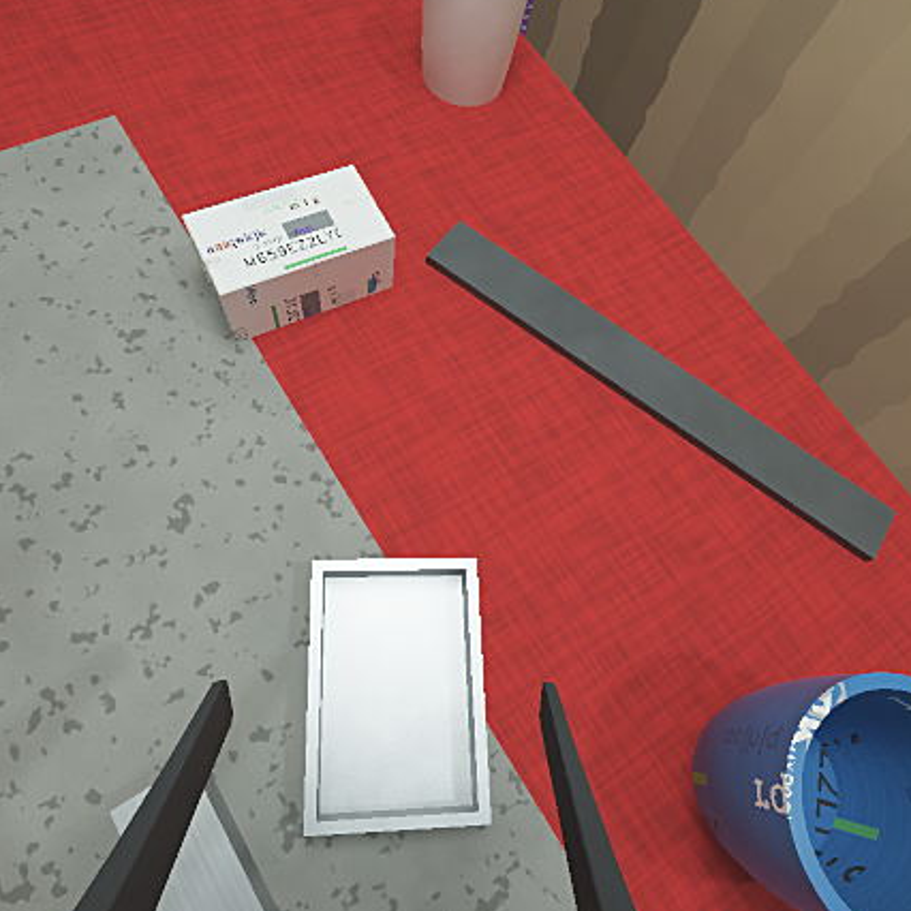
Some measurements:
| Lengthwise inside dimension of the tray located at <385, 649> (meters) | 0.08 m |
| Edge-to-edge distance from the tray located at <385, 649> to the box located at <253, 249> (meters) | 0.11 m |
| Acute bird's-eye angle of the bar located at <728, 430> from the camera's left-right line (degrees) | 35° |
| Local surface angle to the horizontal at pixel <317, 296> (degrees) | 90° |
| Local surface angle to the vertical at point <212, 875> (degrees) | 90° |
